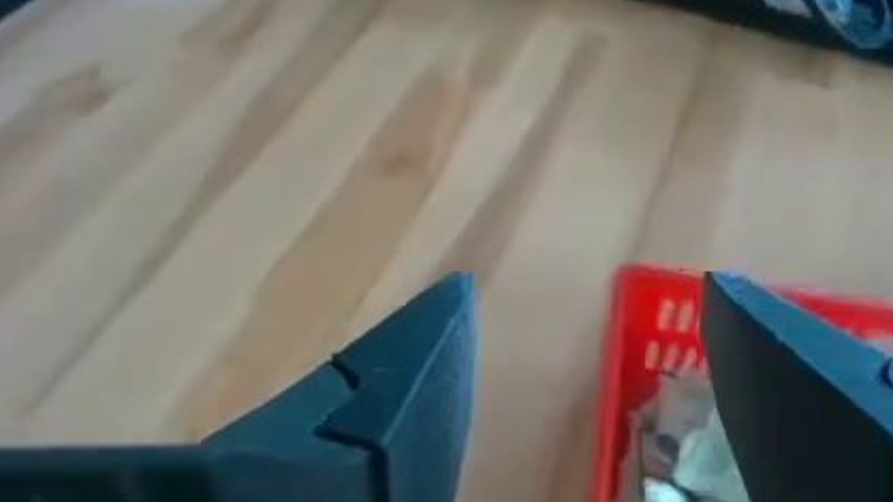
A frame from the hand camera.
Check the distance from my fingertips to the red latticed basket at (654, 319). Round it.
Approx. 14 centimeters.

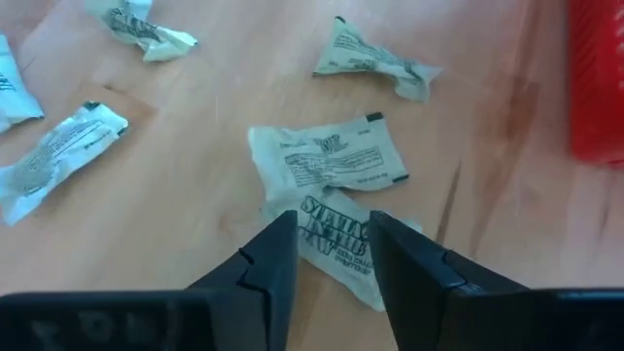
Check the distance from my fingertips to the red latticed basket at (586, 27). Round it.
Approx. 13 centimeters.

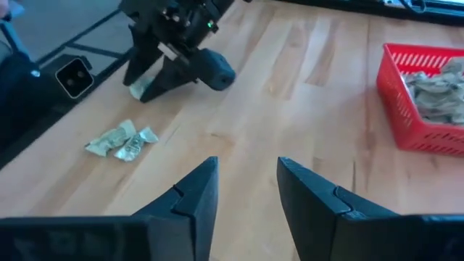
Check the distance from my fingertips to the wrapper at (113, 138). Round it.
Approx. 22 centimeters.

